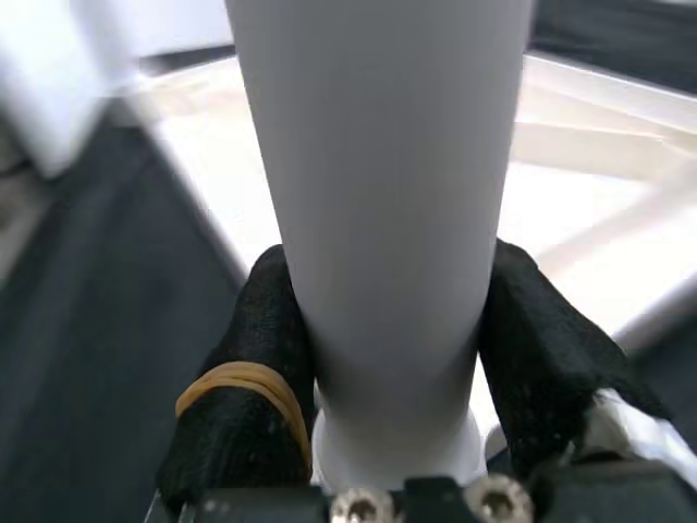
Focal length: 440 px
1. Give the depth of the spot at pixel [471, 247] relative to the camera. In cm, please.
The spot at pixel [471, 247] has a depth from the camera of 6.2 cm.
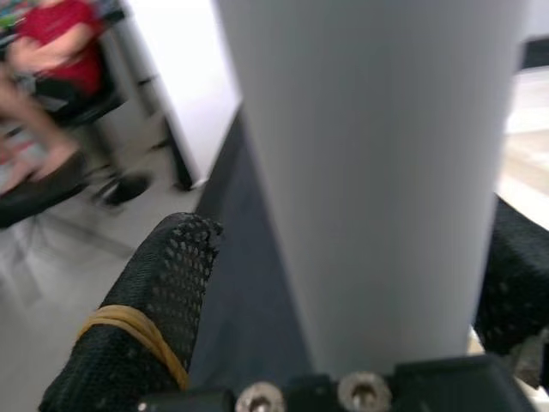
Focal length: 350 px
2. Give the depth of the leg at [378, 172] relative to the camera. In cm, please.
The leg at [378, 172] has a depth from the camera of 5.6 cm.
